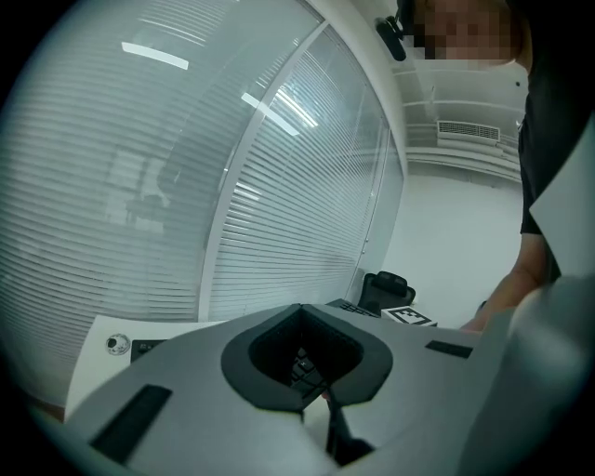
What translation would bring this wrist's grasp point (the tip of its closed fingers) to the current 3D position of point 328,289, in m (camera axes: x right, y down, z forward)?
(0.185, 0.282, 0.749)

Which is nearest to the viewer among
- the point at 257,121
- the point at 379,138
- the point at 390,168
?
the point at 257,121

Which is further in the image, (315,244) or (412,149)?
(412,149)

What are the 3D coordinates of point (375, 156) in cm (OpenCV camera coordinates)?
(57.7, -61.0, 89.7)

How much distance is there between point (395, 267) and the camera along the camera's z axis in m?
1.67

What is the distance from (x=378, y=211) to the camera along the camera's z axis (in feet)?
3.71

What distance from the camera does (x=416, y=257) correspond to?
5.053 ft

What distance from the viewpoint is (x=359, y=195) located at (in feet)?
2.75

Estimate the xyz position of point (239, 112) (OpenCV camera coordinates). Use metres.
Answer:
(-0.165, -0.351, 0.298)

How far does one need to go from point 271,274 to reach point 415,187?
231.7 centimetres

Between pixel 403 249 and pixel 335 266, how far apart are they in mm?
1434

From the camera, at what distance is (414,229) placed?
1600 mm

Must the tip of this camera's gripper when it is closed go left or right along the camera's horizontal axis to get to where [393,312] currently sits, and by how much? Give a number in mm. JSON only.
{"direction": "right", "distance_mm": 136}

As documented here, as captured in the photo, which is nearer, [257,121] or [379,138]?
[257,121]

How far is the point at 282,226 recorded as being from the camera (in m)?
0.51

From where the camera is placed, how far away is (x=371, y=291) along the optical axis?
1151mm

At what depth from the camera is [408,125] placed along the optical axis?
4.673 feet

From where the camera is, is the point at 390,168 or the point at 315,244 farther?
the point at 390,168

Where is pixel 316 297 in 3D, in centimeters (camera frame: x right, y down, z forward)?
(10.7, 35.9, 78.7)

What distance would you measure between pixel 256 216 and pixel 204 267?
213mm

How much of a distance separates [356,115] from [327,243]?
785mm

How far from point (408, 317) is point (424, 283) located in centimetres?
203.9

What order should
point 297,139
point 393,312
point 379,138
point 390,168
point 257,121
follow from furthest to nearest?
1. point 390,168
2. point 379,138
3. point 297,139
4. point 257,121
5. point 393,312

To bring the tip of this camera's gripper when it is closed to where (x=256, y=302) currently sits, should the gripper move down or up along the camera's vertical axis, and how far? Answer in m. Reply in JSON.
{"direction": "down", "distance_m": 0.202}

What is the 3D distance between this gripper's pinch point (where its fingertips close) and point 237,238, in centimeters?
36.0

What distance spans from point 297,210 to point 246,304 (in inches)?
16.03

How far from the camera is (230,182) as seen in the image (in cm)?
33.1
